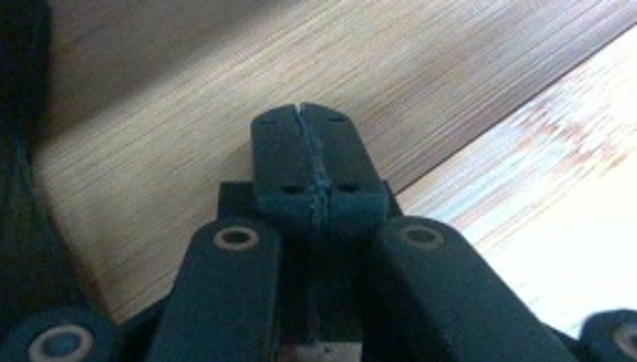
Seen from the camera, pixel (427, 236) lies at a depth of 75 mm.
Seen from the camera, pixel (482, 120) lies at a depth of 120 mm.
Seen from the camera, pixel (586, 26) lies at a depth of 129 mm.
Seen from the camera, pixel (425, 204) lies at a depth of 117 mm.
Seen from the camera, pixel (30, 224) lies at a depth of 94 mm.
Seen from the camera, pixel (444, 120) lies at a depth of 121 mm.
